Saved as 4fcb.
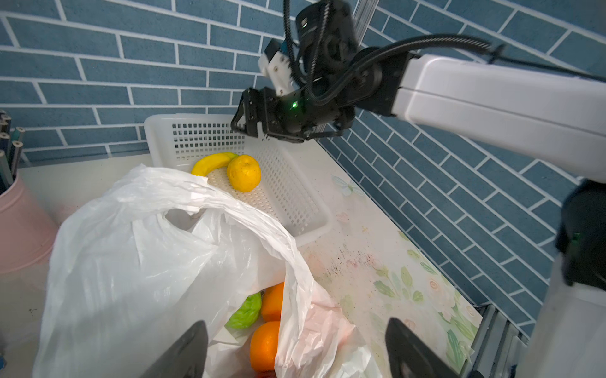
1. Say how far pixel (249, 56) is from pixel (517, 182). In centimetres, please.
About 66.2 cm, straight-line.
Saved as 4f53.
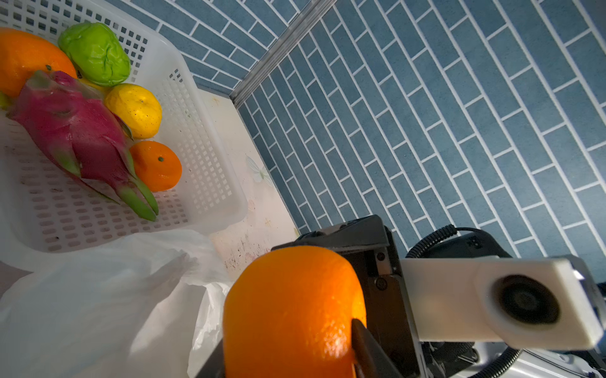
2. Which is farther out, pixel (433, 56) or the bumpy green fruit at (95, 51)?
Pixel (433, 56) is the more distant one.
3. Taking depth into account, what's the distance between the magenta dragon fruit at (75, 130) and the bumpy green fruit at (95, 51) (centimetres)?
12.4 cm or so.
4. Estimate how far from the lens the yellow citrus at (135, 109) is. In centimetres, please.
About 31.5 cm from the camera.
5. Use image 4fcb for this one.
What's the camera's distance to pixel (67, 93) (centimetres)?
I'd estimate 37.5 cm.
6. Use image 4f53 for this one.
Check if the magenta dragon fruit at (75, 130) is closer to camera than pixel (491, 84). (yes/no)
yes
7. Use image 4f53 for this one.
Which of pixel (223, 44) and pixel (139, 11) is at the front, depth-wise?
Closer: pixel (139, 11)
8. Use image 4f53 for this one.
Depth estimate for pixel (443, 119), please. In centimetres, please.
I'd say 51.1 cm.
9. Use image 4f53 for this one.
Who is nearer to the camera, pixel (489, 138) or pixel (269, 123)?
Pixel (489, 138), by the look of it.
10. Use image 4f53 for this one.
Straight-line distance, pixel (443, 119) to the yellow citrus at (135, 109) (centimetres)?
Somewhere around 62.8 cm.
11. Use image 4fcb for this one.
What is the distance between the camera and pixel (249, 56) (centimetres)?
It's 51.5 cm away.
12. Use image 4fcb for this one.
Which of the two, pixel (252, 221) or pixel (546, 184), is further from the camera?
Pixel (546, 184) is more distant.
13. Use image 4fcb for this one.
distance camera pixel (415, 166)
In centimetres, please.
Around 61.0 cm.
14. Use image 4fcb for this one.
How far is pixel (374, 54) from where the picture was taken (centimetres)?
20.3 cm.
